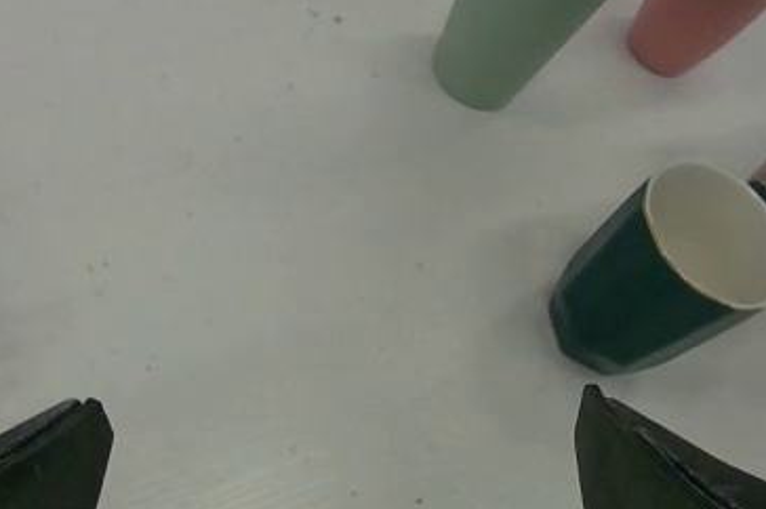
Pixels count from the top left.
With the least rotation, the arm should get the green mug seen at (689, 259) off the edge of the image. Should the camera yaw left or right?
Left.
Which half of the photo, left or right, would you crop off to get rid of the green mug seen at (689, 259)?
Right.
